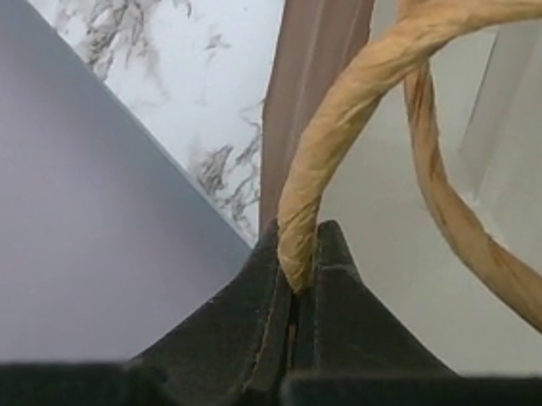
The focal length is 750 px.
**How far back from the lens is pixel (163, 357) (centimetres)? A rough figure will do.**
I'd estimate 9 centimetres.

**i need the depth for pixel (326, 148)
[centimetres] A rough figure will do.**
Somewhere near 11 centimetres.

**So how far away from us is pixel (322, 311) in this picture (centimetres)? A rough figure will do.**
About 10 centimetres.

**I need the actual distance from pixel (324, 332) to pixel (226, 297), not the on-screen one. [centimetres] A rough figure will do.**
2 centimetres or so.

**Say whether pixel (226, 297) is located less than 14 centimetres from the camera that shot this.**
yes

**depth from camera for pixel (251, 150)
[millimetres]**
Approximately 483 millimetres.

